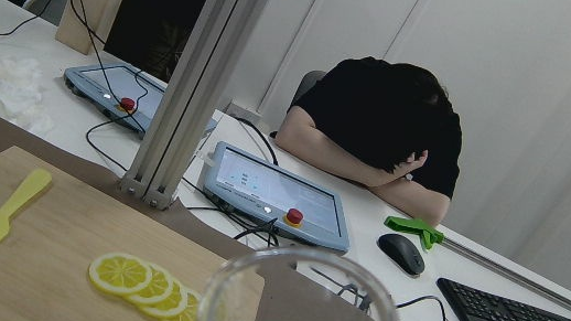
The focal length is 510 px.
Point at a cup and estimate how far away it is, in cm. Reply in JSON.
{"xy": [283, 312], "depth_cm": 21.6}
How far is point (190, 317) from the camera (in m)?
0.483
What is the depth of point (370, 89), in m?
1.305
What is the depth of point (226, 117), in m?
1.325
